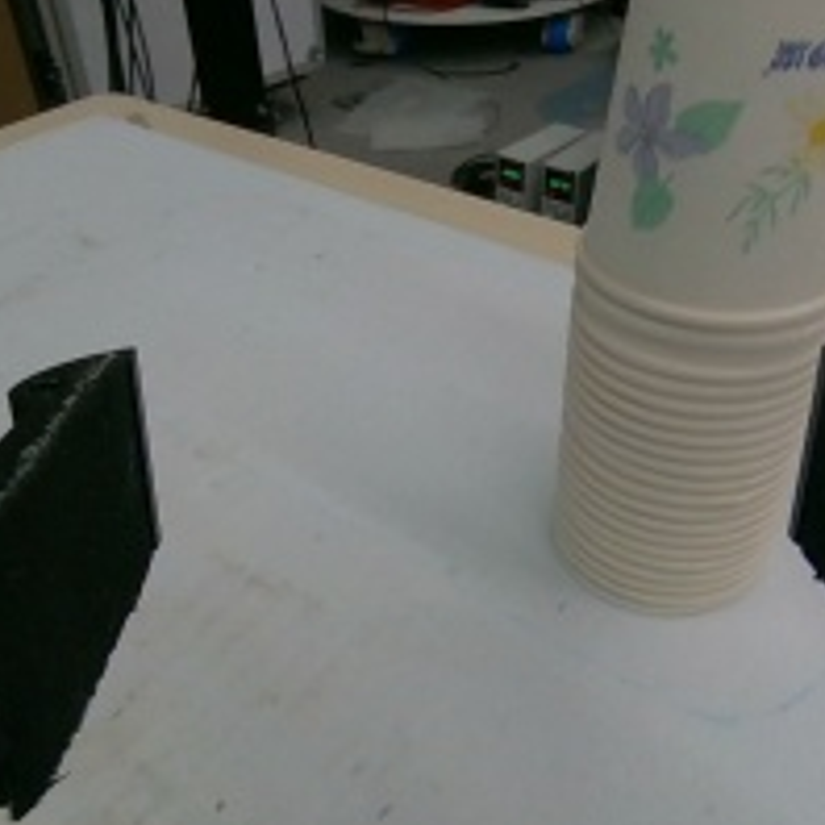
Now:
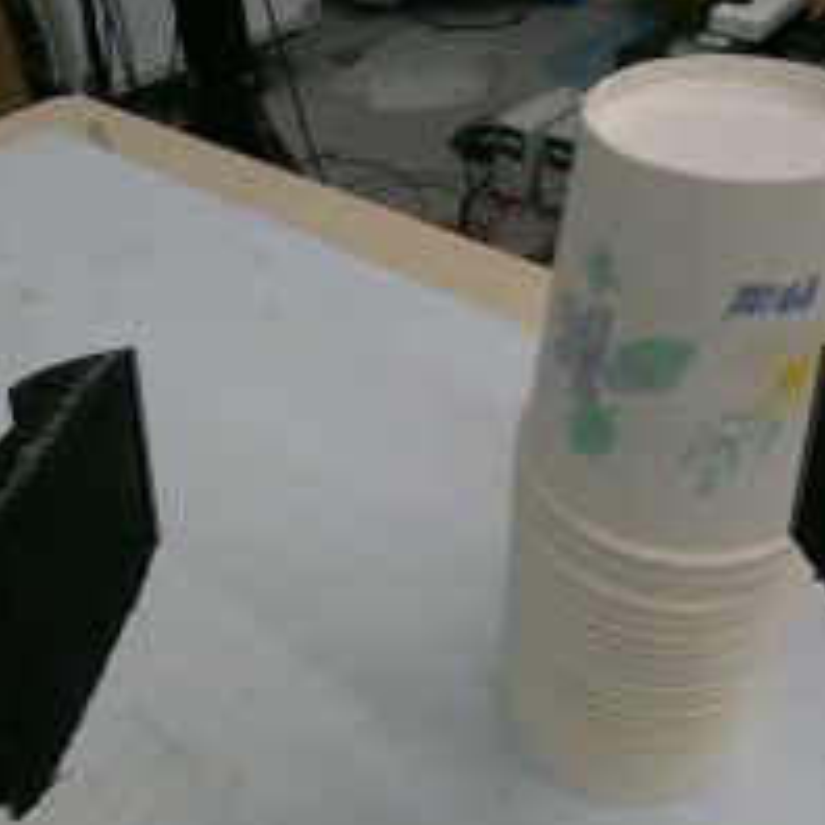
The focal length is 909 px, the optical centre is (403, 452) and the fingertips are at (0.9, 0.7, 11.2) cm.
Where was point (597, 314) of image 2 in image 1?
[658, 91]
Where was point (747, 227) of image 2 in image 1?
out of view
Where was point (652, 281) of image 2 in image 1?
[706, 49]
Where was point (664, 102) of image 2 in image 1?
out of view
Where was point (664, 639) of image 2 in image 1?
[713, 410]
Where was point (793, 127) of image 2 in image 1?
out of view
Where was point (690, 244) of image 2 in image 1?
[740, 7]
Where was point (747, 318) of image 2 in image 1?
[785, 74]
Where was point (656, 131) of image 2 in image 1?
out of view
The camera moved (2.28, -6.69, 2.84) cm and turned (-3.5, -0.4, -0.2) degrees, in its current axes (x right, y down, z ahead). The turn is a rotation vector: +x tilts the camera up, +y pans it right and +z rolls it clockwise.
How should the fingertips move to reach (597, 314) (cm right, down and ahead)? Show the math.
In image 1: (658, 91)
Lens distortion: small
Without the rotation = (658, 91) rotated by (3.5, 0.4, 0.2) degrees = (673, 25)
Parallax in y = 25 - 314 = -289 px
Pixels from centre = 25 - 452 = -427 px
Depth = (focal length * move down - pixels from centre * move ahead) / parallax = (909 * (-6.69) - (-427) * 2.84) / (-289) = (-6081.21 - (-1212.68)) / (-289) = -4868.53 / (-289) = 16.8 cm
Right of the camera = (x - centre x) * depth / focal length = (597 - 403) * 16.8 / 909 = 3.6 cm
Down from the camera = (y - centre y) * depth / focal length = (314 - 452) * 16.8 / 909 = -2.6 cm
Offset = (right, down, depth) - fingertips = (3.6, -2.6, 16.8) - (0.9, 0.7, 11.2) = (2.7, -3.3, 5.6) cm
Is that point where the fingertips would close? no
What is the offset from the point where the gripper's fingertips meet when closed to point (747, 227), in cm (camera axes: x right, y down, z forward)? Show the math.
In image 1: out of view, so can't triangulate
Depth by eye ≈ 14.4 cm
Right of the camera = (x - centre x) * depth / focal length = (747 - 403) * 14.4 / 909 = 5.4 cm
Down from the camera = (y - centre y) * depth / focal length = (227 - 452) * 14.4 / 909 = -3.6 cm
Offset = (right, down, depth) - fingertips = (5.4, -3.6, 14.4) - (0.9, 0.7, 11.2) = (4.5, -4.3, 3.2) cm
Is that point where the fingertips would close? no
